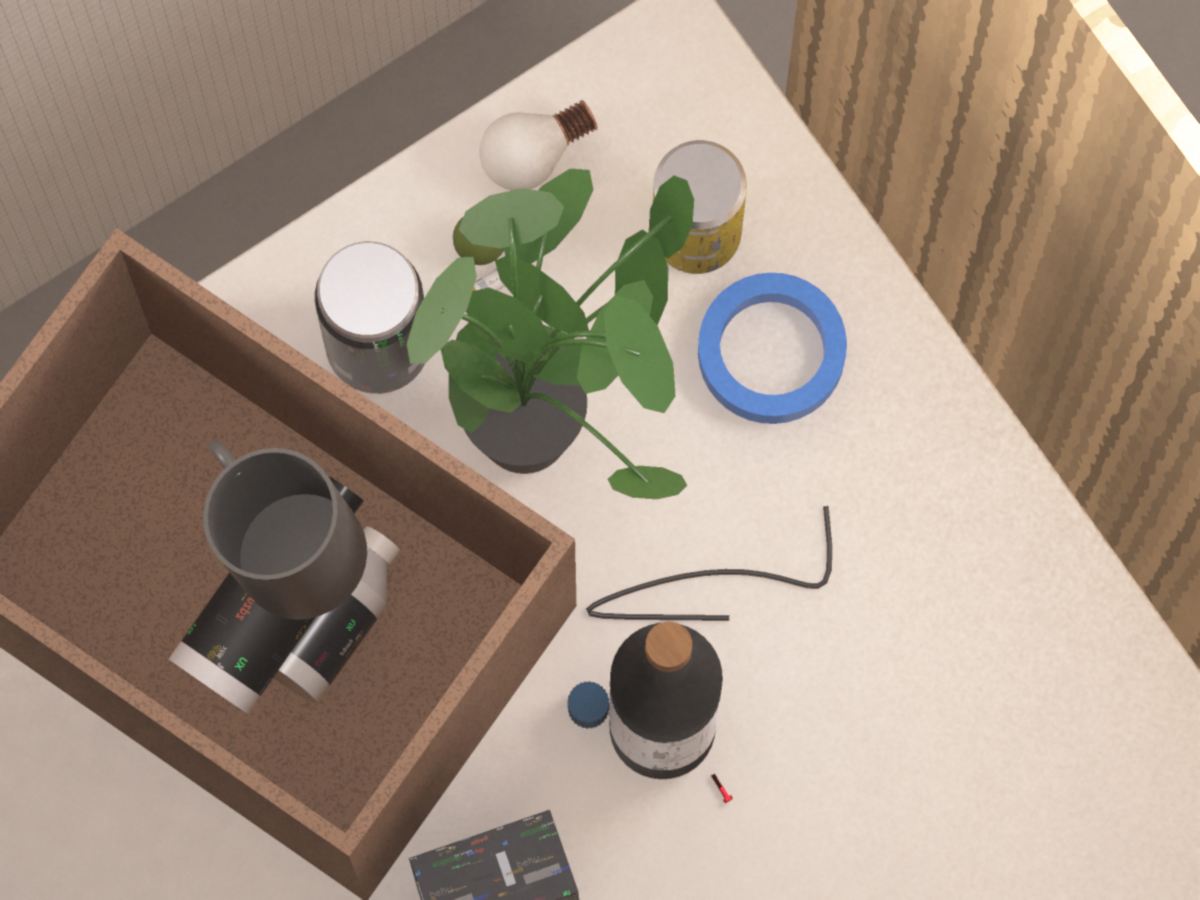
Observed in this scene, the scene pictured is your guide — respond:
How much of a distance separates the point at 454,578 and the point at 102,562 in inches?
9.97

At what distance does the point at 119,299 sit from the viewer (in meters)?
3.07

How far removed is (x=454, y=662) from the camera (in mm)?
3145

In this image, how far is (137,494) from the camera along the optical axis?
3.17 meters

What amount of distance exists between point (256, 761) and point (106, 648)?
0.446 feet

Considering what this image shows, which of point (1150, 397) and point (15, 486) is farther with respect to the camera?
point (1150, 397)

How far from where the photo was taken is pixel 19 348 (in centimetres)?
390.5

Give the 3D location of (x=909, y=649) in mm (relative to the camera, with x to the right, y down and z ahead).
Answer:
(221, 143, 3150)

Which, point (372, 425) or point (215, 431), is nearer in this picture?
point (372, 425)

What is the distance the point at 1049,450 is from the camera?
3.71m

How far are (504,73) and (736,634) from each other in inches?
37.69

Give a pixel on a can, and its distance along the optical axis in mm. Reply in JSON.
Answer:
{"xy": [712, 203], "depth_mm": 3102}

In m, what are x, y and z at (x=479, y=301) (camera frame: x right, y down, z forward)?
(-0.080, -0.099, 2.937)

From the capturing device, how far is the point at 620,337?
9.410 feet

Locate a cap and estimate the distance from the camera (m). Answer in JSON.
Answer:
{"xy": [588, 704], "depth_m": 3.115}

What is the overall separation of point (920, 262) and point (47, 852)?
1004mm

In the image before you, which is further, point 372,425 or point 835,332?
point 835,332

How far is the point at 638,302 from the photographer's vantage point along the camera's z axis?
9.495 ft

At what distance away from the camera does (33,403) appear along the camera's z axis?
3.03 metres
